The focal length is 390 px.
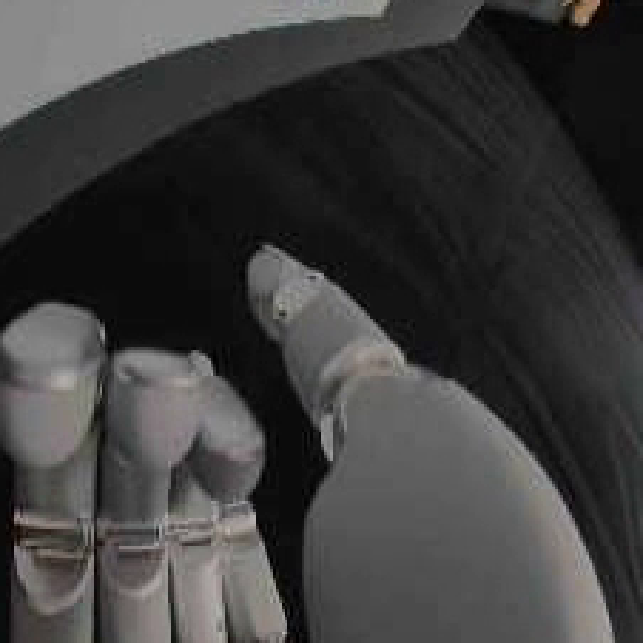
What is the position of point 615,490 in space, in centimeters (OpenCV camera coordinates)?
(119.5, 46.5, 121.9)

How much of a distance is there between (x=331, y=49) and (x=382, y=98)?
945 millimetres

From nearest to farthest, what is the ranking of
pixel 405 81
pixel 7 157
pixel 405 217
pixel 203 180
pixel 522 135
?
pixel 7 157 < pixel 203 180 < pixel 405 217 < pixel 405 81 < pixel 522 135

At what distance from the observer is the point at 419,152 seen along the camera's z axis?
1200 mm

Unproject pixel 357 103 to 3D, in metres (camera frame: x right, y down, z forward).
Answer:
(0.113, -0.537, 1.136)

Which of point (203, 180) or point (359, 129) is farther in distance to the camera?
point (359, 129)

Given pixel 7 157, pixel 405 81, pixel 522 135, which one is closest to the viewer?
pixel 7 157

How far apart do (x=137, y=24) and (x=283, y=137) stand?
817 mm

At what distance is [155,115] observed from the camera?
0.770ft

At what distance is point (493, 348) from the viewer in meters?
1.05

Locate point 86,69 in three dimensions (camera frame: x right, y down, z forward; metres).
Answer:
(-0.109, -0.105, 0.155)

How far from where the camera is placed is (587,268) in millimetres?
1614

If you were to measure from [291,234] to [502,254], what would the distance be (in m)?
0.77

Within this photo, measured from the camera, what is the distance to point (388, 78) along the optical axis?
4.208ft

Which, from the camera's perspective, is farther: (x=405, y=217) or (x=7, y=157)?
(x=405, y=217)

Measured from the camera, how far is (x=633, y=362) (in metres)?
1.64

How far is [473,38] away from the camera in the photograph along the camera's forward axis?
6.243 ft

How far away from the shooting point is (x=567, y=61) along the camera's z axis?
6.588ft

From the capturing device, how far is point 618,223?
7.195ft

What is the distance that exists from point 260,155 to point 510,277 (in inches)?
33.69

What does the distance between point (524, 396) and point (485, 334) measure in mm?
205

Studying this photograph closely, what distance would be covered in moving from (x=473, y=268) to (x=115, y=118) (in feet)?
3.57

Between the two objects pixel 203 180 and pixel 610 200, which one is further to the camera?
pixel 610 200
